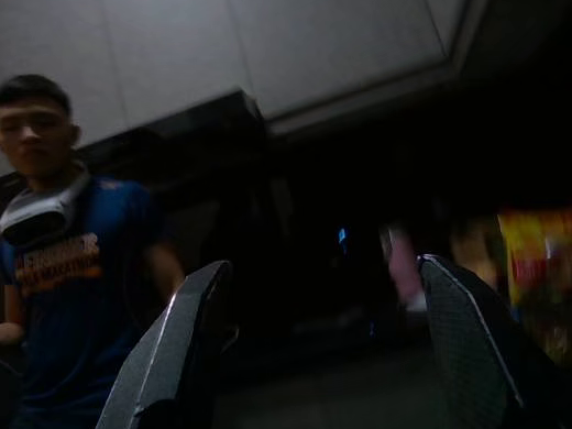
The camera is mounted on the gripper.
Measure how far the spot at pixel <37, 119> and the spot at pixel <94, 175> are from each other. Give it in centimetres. 21.6 cm
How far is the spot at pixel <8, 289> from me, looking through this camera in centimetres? 108.4 cm
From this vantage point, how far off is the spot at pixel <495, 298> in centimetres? 8.7 cm
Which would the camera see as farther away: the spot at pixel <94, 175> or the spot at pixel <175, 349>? the spot at pixel <94, 175>
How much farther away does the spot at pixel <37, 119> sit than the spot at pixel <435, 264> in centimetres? 87.5 cm
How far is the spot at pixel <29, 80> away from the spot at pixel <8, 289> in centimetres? 50.2 cm
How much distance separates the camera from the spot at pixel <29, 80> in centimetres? 98.7 cm
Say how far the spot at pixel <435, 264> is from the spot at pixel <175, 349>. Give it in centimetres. 6.4 cm
